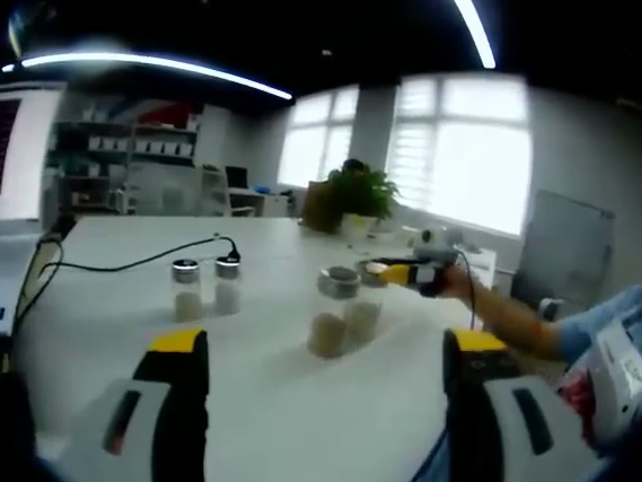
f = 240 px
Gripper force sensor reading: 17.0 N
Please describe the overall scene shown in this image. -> The image shows an indoor workspace with a large white table on which several clear containers with metallic lids are standing. A person's arm reaches in from the right with a yellow and black device in hand, while a leafy plant, shelving and bright windows are visible in the background. Two yellow-tipped gripper fingers appear in the foreground.
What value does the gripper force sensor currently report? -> 17.0 N
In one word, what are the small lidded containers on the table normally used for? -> Storage
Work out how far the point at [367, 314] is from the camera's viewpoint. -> ~13.8in
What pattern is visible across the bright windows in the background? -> Horizontal stripes
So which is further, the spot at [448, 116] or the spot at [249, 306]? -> the spot at [448, 116]
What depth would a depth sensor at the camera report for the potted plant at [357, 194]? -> ~41.7in
